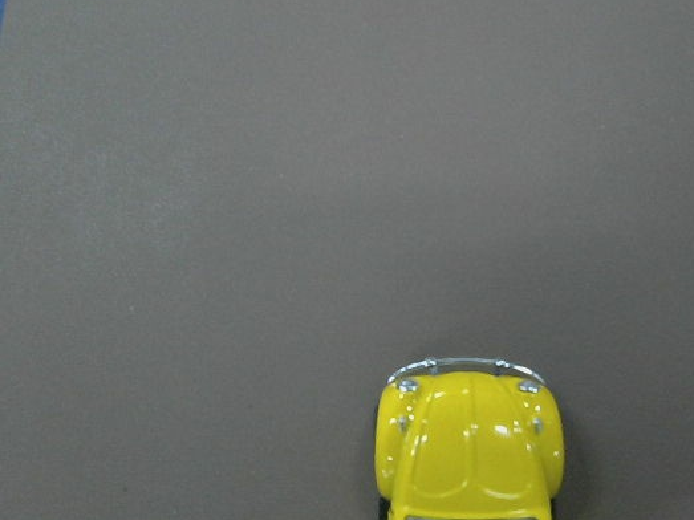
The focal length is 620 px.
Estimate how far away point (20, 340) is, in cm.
18.1
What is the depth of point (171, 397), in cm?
17.7
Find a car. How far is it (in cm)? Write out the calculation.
Location: (470, 447)
Opposite edges: (374, 462), (564, 462)
Span in the image = 564 - 374 = 190 px
Physical span: about 4.4 cm
Depth = focal length * physical span / span in the image = 620 * 4.4 / 190 = 14.4 cm
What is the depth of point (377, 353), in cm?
18.0
